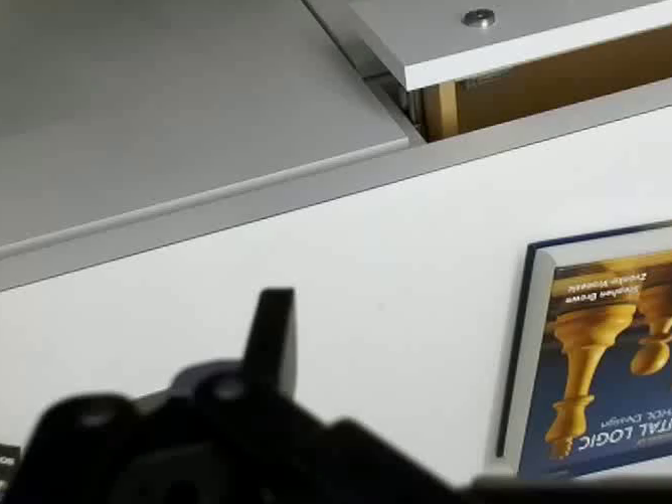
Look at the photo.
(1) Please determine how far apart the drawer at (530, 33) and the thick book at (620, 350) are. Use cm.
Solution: Going straight from the drawer at (530, 33) to the thick book at (620, 350) covers 25.7 centimeters.
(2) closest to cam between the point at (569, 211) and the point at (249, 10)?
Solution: The point at (569, 211) and the point at (249, 10) differ in depth, and the closer of them is the point at (569, 211).
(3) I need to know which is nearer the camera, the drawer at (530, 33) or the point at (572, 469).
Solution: Depth-wise, of the drawer at (530, 33) and the point at (572, 469), the nearer is the drawer at (530, 33).
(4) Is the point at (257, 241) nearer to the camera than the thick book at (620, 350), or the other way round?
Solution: For the thick book at (620, 350) versus the point at (257, 241), closer to the camera is the point at (257, 241).
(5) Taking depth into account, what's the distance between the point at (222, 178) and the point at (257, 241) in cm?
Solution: As the crow flies, the point at (222, 178) to the point at (257, 241) is 6.4 centimeters.
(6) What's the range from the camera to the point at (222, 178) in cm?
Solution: The point at (222, 178) has a depth from the camera of 52.4 centimeters.
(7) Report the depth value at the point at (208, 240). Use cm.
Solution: Seen from the camera, the point at (208, 240) lies at a depth of 48.0 centimeters.
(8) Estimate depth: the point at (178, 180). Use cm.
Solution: Relative to the camera, the point at (178, 180) sits at a depth of 53.1 centimeters.
